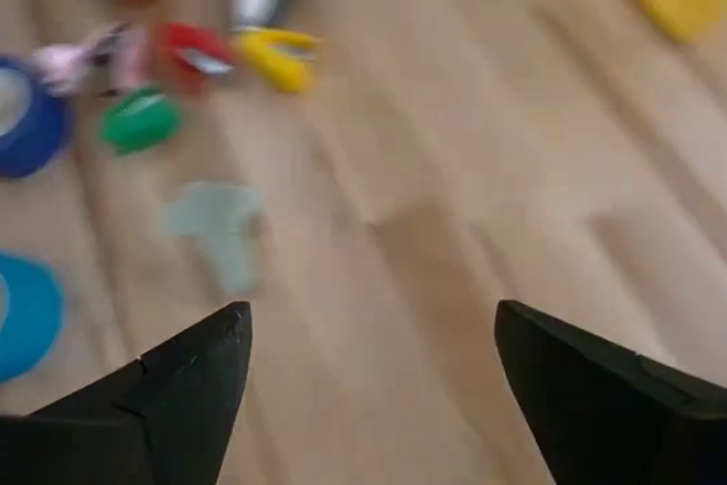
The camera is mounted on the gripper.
1. is the dark blue tape at <12, 155> more right than the gripper fingers
Reply YES or NO.
NO.
2. What is the forward (approach-axis) distance from the jaw tips to the dark blue tape at <12, 155>?
About 0.130 m, forward only.
3. up or down in the picture so the gripper points at the dark blue tape at <12, 155>
Up, in the camera frame.
